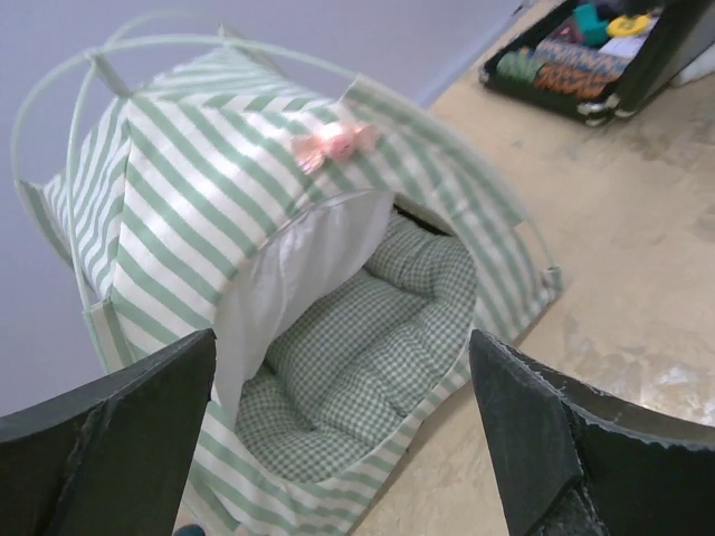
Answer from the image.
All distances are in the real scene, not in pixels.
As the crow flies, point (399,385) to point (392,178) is 19 cm.
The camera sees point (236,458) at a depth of 28 cm.
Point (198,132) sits 27 cm from the camera.
